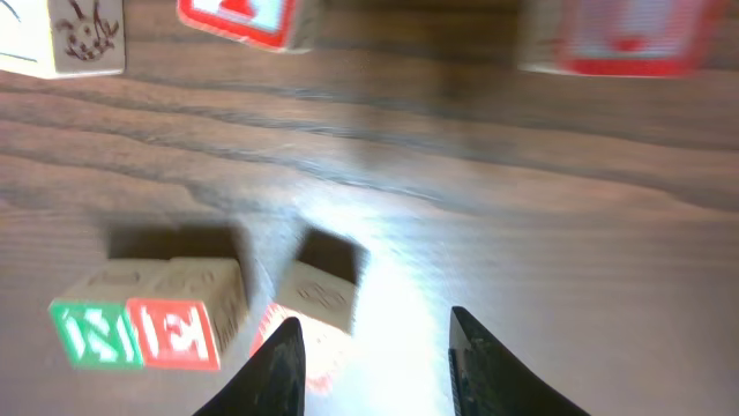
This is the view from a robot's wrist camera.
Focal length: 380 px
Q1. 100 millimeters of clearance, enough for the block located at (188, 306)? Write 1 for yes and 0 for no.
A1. 1

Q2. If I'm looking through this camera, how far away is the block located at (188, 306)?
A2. 130 millimeters.

